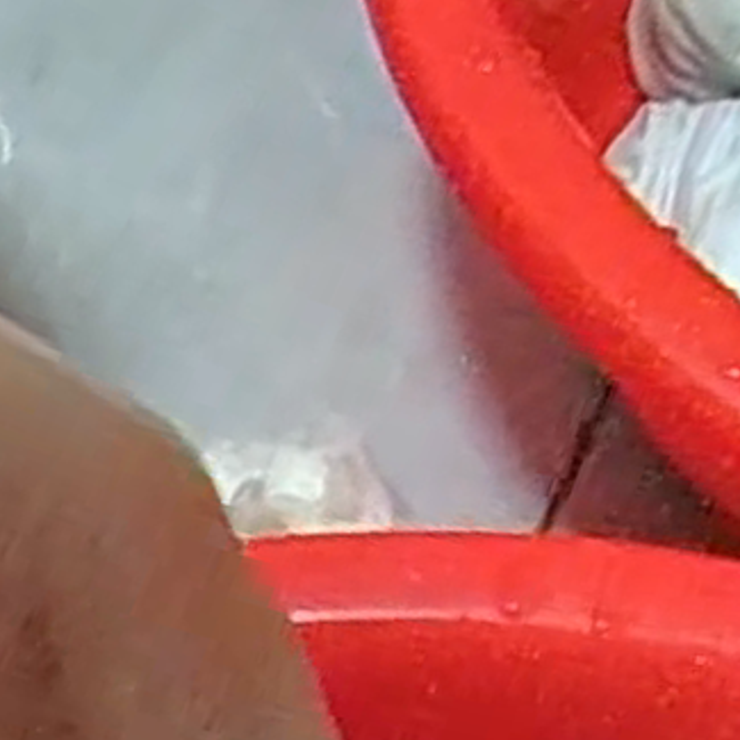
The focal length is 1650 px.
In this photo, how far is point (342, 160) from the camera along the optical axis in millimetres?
579

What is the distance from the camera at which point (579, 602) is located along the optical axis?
28.8 cm

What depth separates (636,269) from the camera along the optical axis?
1.089 feet

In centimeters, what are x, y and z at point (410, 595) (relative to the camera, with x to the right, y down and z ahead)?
(0.7, 4.0, 29.4)

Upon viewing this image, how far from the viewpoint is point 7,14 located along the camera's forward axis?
2.106 feet

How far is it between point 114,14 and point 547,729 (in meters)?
0.411

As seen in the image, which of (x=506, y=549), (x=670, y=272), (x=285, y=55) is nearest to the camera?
(x=506, y=549)

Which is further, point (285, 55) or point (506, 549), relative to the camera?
point (285, 55)

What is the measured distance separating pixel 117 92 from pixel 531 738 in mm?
389

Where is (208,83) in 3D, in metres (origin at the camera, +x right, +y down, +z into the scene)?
(-0.059, -0.104, 0.607)

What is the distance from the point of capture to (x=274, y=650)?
212 millimetres

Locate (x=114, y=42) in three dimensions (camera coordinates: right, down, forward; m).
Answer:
(-0.096, -0.123, 0.628)

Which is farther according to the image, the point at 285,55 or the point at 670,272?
the point at 285,55

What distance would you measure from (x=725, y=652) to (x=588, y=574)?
27 mm

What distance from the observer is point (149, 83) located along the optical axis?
618 mm

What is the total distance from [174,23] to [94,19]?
0.120ft

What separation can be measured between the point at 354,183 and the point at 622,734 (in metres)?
0.317

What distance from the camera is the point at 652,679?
28.8cm

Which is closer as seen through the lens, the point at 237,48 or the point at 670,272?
the point at 670,272

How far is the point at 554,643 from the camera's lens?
290 millimetres

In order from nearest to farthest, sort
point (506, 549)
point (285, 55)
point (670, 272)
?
point (506, 549), point (670, 272), point (285, 55)

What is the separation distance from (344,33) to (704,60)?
135 mm

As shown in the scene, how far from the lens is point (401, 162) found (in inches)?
22.46
